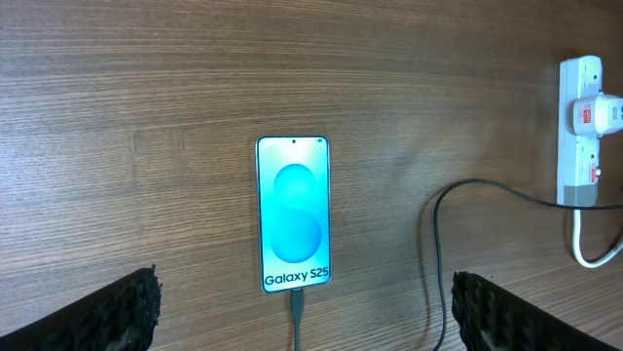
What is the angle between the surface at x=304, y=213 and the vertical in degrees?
89 degrees
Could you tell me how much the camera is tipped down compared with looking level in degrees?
69 degrees
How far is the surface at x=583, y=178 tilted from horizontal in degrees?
4 degrees
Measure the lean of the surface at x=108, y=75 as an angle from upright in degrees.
90 degrees
